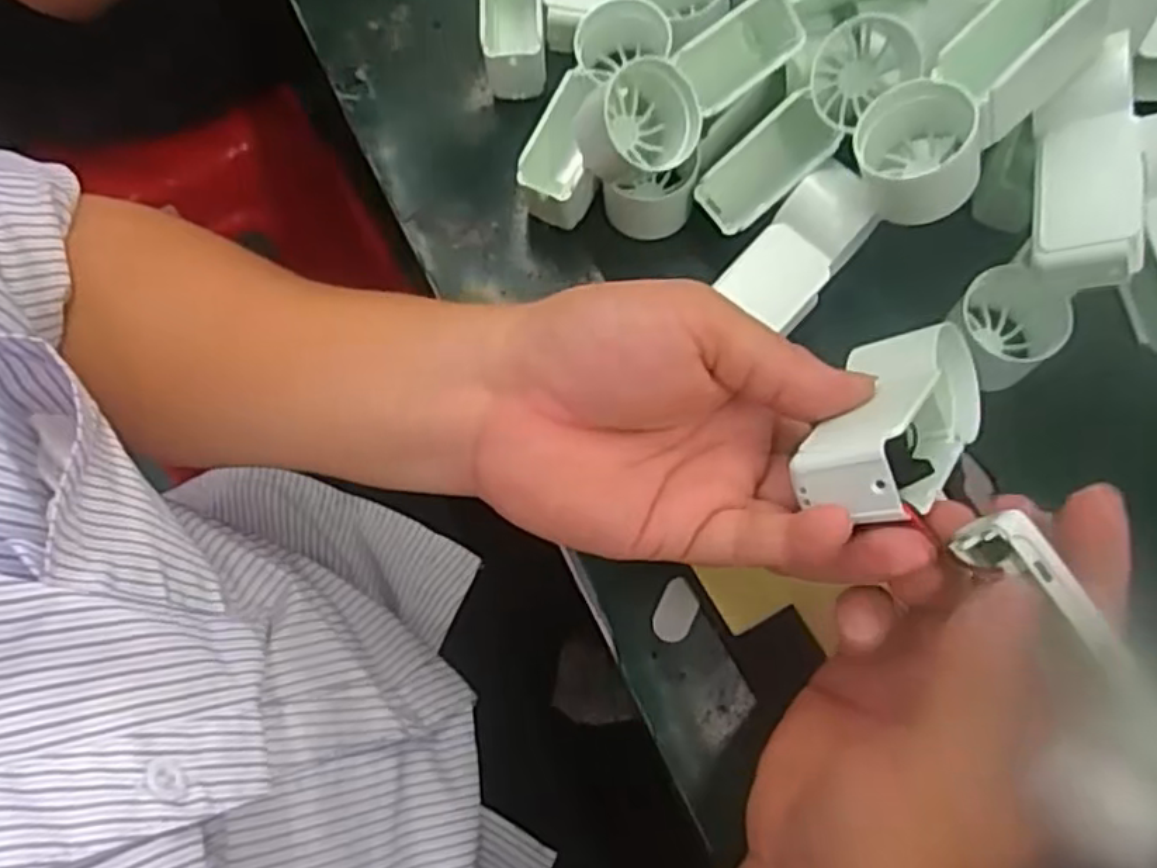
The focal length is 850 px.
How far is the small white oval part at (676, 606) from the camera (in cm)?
33.0
